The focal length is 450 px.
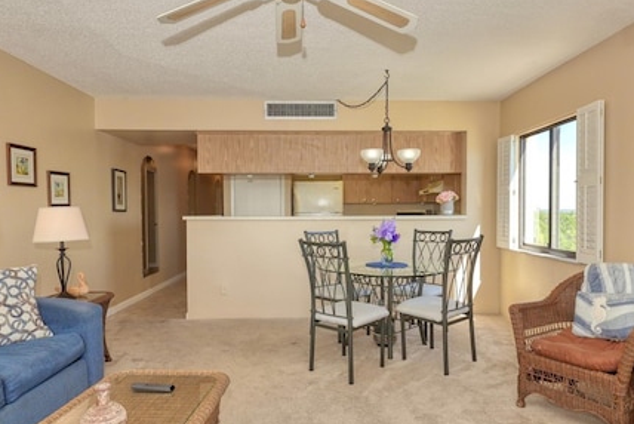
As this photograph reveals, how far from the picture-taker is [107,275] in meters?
5.38

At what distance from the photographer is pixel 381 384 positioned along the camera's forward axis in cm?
322

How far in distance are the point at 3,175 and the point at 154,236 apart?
11.7 feet

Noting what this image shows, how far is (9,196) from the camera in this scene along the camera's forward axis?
3.73 metres

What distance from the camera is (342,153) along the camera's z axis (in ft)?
18.6

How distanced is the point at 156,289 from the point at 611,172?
6089 mm

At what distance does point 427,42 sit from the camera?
3544 mm

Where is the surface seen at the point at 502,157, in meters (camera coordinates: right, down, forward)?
(2.09, -0.60, 5.21)

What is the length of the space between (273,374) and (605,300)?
228cm

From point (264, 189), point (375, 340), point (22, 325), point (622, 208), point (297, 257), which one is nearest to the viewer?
point (22, 325)

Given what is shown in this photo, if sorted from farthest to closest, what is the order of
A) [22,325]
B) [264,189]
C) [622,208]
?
[264,189], [622,208], [22,325]

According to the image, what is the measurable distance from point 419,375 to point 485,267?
2475 millimetres

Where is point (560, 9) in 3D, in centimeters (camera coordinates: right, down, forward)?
(155, -128, 299)

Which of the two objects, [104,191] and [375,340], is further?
[104,191]

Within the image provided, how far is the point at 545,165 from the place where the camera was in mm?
4614

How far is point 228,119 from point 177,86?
0.76 meters

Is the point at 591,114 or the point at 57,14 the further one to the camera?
the point at 591,114

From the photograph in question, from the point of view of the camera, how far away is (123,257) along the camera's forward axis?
19.3 ft

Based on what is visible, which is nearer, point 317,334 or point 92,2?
point 92,2

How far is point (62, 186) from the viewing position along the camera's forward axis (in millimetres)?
4503

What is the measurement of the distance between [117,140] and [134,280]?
1.91m

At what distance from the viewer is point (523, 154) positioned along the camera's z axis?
5.01 meters

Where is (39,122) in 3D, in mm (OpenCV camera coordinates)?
(-2570, -822, 4171)
